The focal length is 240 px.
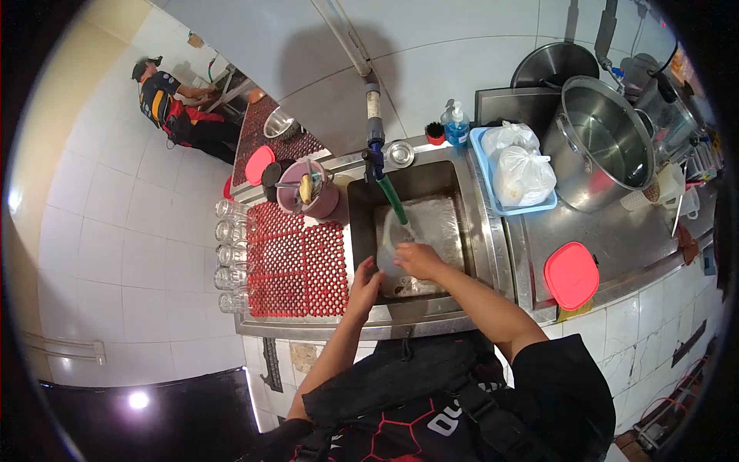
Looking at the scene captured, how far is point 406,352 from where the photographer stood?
0.277m

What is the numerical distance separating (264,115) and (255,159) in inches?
11.80

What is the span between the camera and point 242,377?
5.547 feet

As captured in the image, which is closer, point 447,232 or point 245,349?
point 447,232

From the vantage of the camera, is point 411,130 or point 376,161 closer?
point 376,161

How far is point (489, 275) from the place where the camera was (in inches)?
22.65

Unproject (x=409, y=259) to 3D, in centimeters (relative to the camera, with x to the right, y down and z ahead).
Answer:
(9.4, 5.8, 57.2)

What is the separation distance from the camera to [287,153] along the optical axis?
896 millimetres

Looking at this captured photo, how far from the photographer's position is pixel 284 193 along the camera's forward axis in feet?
2.285

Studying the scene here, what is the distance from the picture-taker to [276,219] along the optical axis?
84.5 centimetres

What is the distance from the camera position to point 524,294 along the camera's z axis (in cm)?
49.8

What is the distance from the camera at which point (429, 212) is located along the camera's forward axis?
3.019ft

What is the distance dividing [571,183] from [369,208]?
754mm

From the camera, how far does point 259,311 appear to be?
78.9 cm

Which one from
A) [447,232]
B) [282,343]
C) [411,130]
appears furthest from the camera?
[282,343]

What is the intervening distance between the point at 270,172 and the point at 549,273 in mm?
991

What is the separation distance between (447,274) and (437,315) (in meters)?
0.163

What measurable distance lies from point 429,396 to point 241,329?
84.1 cm

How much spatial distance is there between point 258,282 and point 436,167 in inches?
32.91

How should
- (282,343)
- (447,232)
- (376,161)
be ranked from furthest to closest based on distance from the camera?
(282,343) → (447,232) → (376,161)

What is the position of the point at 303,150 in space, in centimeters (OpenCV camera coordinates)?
(-26.5, -33.1, 86.0)

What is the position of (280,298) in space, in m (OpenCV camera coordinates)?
(-0.321, 0.222, 0.774)
